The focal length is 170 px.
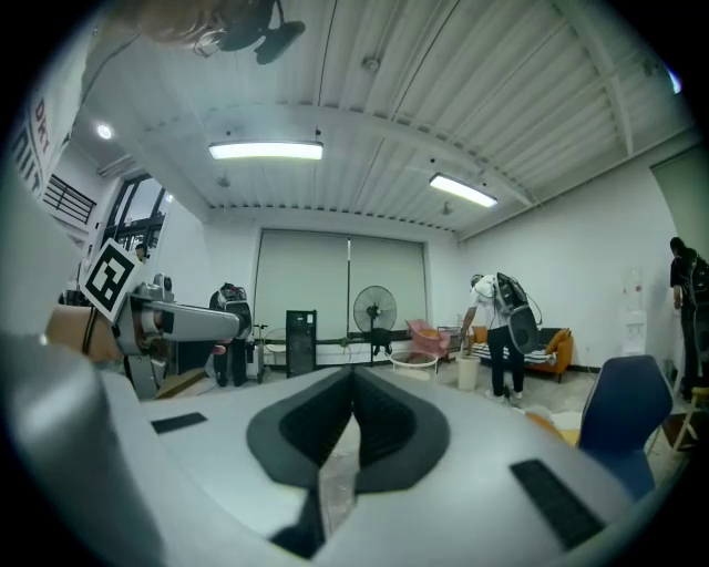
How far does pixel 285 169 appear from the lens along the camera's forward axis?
192.8 centimetres

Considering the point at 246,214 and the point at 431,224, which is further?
the point at 431,224

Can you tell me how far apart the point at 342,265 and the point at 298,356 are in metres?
1.901

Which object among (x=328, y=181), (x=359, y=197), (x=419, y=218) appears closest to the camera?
(x=328, y=181)

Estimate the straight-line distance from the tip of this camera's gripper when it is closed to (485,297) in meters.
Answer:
1.926

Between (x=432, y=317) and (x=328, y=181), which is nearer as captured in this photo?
(x=328, y=181)

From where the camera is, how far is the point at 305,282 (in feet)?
10.052

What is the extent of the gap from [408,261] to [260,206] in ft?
10.745

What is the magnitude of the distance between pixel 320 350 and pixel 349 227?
236.8 centimetres

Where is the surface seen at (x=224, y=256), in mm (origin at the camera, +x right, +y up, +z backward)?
(-2457, 520, -2560)

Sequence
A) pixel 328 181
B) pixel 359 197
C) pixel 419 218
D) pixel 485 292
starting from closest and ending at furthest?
pixel 485 292 → pixel 328 181 → pixel 359 197 → pixel 419 218

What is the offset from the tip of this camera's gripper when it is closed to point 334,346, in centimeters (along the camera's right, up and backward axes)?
(-43.3, -107.2, -281.7)

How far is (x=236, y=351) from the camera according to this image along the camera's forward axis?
5.969 feet

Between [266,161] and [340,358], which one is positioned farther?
[340,358]

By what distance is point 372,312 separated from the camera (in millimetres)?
2559

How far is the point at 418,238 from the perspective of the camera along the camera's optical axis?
3521 mm

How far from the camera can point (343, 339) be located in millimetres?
3016

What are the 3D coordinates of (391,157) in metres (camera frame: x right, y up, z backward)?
(0.422, 1.600, -1.781)

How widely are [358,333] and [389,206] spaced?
8.242 feet

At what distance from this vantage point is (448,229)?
146.20 inches

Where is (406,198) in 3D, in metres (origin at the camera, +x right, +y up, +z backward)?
(0.832, 1.493, -2.646)

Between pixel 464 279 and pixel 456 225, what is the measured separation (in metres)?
1.321

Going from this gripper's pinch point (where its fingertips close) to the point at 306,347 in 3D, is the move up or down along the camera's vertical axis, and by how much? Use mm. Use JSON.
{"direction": "down", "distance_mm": 753}

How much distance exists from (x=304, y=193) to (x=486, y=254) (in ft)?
12.670

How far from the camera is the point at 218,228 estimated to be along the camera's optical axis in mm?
2563

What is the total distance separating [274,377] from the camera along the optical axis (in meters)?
2.197

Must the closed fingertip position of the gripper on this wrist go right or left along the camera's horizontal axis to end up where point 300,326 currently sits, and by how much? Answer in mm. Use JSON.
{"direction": "left", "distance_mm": 725}
